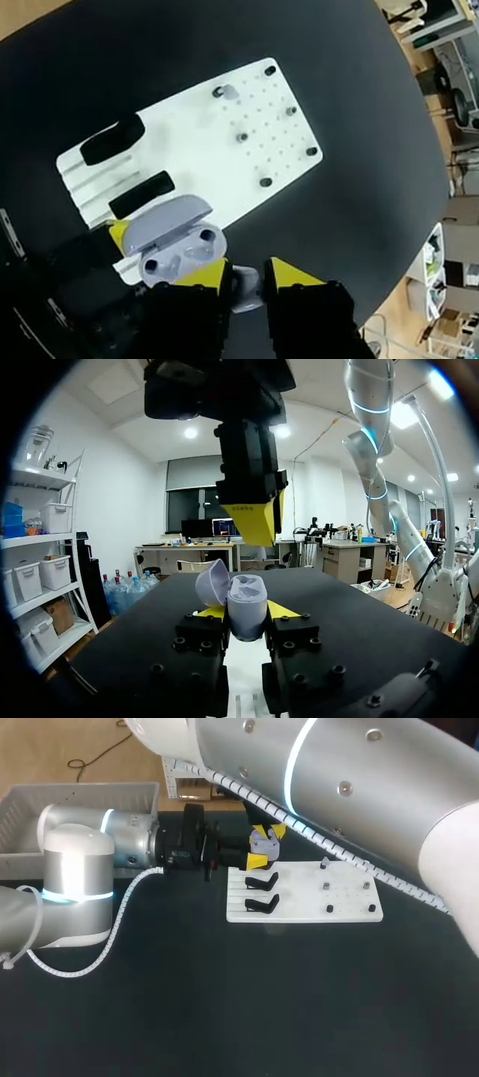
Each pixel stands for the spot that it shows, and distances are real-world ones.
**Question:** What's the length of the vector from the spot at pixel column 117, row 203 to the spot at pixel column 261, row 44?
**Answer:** 27.2 centimeters.

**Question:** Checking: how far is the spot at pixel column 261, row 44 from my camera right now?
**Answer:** 32.5 centimeters.

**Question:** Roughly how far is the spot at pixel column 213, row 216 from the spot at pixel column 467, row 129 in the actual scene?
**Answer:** 198.7 centimeters.

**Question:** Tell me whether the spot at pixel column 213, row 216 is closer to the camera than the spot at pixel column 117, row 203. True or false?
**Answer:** False.

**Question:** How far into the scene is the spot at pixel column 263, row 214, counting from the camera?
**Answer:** 31.8 centimeters.

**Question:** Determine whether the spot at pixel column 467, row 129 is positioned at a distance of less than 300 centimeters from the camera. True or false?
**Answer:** True.

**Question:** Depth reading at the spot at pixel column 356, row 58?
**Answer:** 39.7 centimeters.

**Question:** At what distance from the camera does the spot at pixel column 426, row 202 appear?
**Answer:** 47.0 centimeters.

